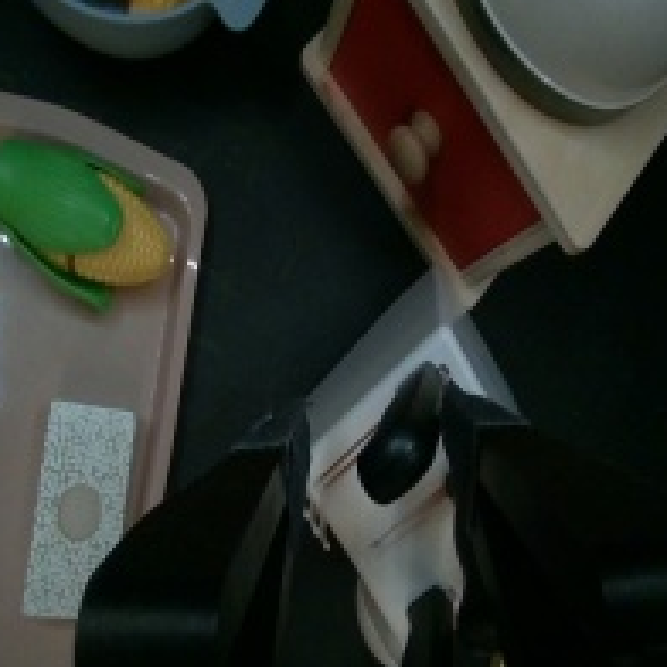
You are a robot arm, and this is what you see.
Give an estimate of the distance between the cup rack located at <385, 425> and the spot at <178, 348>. Not found.
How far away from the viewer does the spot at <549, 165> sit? 0.228 metres.
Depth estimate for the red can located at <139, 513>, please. Not in the image.
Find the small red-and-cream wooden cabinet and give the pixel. <478, 110>
